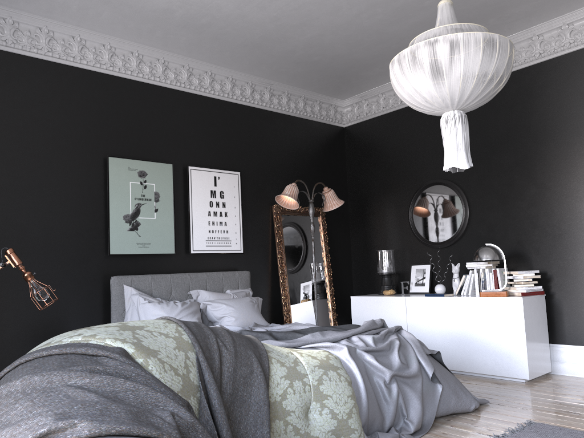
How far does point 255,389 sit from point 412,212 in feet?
19.3

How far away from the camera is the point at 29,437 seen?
66 centimetres

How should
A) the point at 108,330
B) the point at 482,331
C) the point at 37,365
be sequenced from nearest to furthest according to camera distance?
the point at 37,365, the point at 108,330, the point at 482,331

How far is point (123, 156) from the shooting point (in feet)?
18.4

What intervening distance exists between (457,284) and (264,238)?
253cm

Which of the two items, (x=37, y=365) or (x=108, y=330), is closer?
(x=37, y=365)

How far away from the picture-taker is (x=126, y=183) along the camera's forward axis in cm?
555

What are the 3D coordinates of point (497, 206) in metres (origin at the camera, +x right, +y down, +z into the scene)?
(2.50, -0.28, 6.15)

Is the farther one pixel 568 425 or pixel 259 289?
pixel 259 289

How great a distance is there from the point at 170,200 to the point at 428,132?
357cm

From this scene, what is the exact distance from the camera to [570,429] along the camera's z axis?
372 centimetres

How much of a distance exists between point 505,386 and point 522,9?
155 inches

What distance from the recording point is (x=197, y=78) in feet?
20.6

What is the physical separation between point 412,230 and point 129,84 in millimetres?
4096

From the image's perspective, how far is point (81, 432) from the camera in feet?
2.24

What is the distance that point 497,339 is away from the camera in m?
5.44

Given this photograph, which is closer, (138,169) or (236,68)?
(138,169)

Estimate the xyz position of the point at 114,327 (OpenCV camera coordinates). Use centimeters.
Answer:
(-45, 25, 129)

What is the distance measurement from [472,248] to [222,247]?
3.15 meters

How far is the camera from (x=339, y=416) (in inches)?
67.3

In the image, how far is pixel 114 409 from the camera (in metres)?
0.79

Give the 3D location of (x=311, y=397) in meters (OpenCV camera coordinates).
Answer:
(0.06, 0.56, 1.68)

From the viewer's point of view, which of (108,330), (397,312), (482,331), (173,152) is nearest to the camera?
(108,330)
